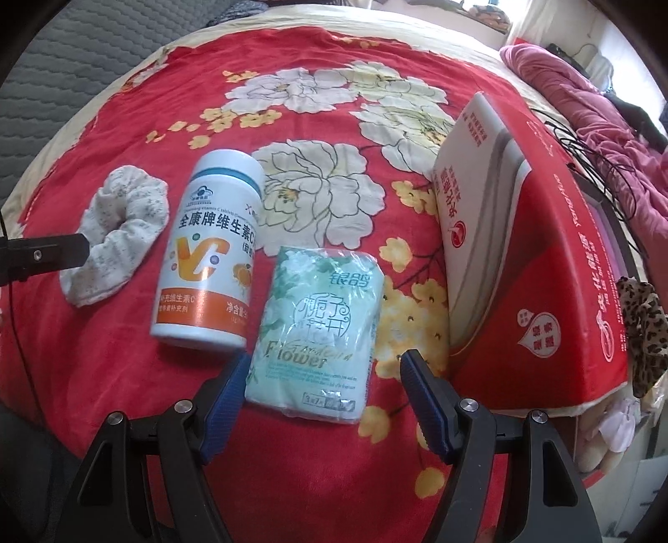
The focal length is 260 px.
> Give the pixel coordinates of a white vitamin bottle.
(213, 255)
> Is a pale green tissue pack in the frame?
Yes.
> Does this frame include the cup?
No.
